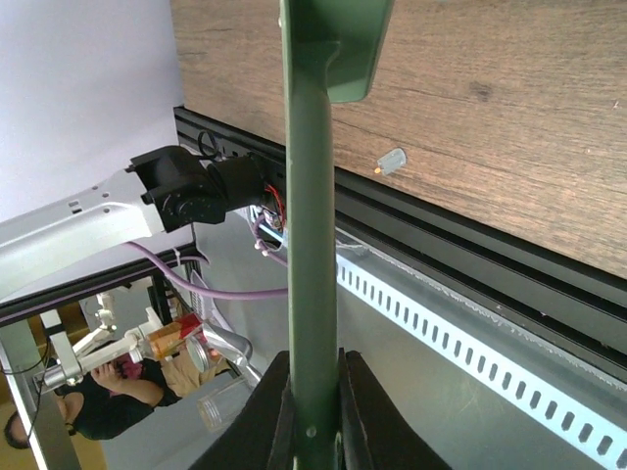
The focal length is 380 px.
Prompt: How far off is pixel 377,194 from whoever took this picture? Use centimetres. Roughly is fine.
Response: Depth: 35 centimetres.

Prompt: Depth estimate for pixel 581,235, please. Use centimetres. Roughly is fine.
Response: Its depth is about 22 centimetres.

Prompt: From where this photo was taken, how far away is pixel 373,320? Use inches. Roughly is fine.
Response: Roughly 16 inches.

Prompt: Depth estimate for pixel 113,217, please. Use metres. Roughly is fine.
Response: About 0.38 metres from the camera.

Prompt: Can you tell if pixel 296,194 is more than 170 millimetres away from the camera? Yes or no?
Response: No.

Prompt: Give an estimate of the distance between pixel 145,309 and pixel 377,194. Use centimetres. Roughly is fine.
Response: Somewhere around 125 centimetres.

